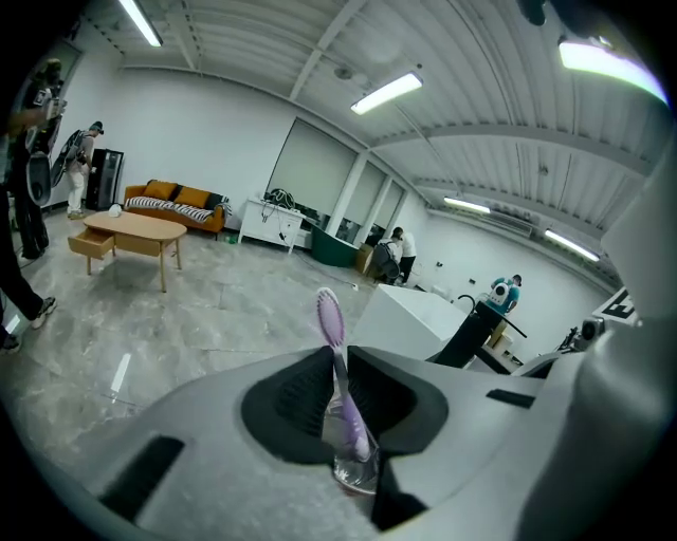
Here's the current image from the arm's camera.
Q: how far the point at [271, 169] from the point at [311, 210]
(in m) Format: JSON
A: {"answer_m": 1.21}
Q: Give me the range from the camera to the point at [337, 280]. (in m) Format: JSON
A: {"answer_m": 2.76}
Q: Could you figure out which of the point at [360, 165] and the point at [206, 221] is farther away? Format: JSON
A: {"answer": "point at [360, 165]"}
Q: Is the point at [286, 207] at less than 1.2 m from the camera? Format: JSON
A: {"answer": false}
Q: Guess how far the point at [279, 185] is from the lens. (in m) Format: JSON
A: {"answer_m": 2.87}
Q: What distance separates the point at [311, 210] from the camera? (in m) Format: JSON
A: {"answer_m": 3.44}
